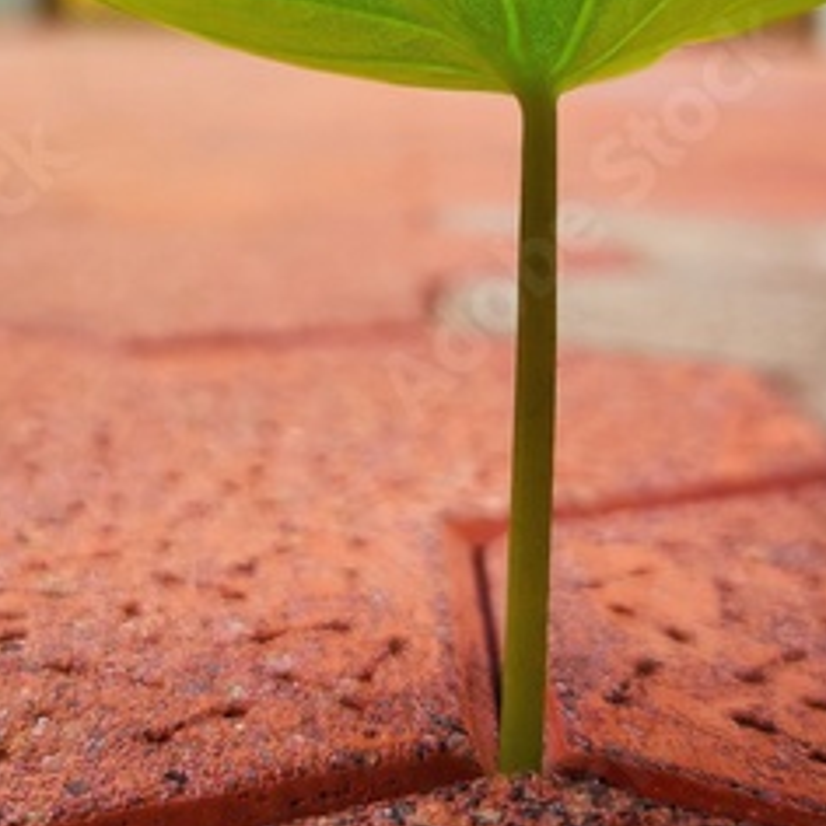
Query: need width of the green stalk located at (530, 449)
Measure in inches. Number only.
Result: 0.1
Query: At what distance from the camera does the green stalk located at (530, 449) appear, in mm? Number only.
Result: 172
